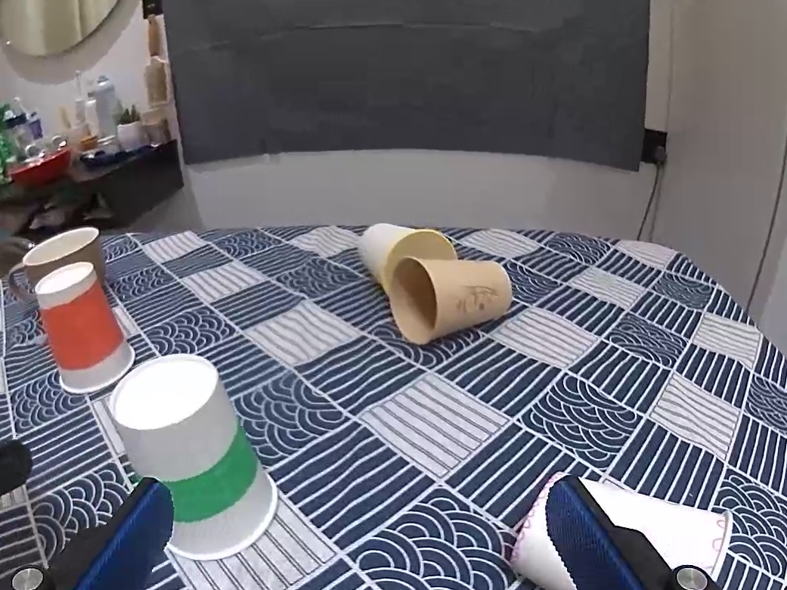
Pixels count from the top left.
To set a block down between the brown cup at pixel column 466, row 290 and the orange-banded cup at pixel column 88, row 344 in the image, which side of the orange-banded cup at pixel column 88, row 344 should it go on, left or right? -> Right.
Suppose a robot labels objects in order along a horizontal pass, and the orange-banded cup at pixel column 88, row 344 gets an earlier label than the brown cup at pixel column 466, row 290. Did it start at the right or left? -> Left.
